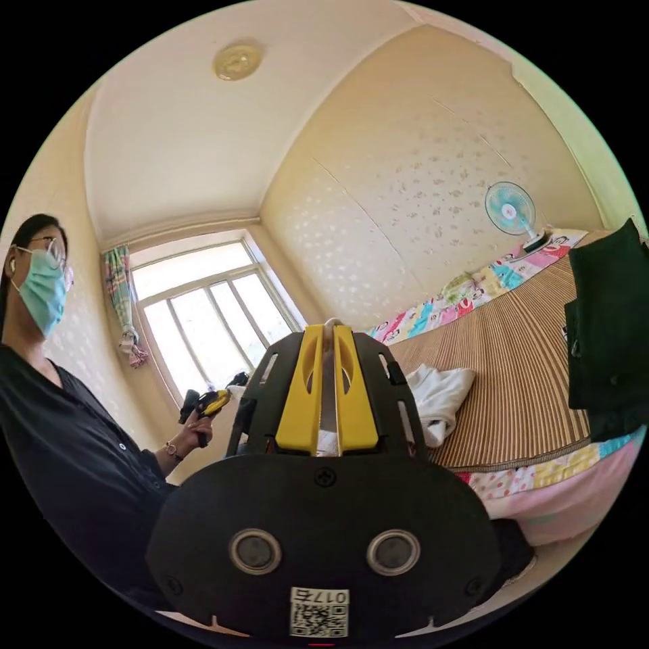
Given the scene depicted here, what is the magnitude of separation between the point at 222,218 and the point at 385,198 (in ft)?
8.335

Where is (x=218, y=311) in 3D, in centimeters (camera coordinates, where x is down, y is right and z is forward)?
(-28.8, -143.7, 234.3)

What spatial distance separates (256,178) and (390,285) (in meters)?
2.669

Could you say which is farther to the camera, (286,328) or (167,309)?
(286,328)

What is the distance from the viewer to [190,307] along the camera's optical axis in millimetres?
2173

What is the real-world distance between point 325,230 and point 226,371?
2.229 m

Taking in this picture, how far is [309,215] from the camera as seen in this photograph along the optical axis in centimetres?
236.2

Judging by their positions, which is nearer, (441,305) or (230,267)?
(441,305)

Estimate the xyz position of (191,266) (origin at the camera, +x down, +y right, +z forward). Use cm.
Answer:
(-99.6, -197.9, 234.3)

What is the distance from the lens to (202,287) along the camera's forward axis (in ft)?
7.653

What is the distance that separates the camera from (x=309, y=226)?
2.442 m

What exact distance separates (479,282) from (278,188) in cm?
303.5

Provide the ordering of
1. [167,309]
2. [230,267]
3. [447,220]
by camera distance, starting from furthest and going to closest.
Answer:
[230,267]
[167,309]
[447,220]

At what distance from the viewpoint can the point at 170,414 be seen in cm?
154.2

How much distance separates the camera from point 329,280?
8.590 feet

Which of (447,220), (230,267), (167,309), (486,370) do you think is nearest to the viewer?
(486,370)

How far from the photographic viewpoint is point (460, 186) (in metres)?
1.135

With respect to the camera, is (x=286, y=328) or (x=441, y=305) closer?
(x=441, y=305)

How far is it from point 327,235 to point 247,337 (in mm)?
1752

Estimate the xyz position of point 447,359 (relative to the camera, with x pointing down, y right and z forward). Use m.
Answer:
(0.120, 0.542, 0.721)

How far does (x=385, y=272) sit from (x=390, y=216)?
627 mm

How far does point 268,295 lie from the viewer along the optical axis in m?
2.916

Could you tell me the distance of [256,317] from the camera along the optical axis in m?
2.671
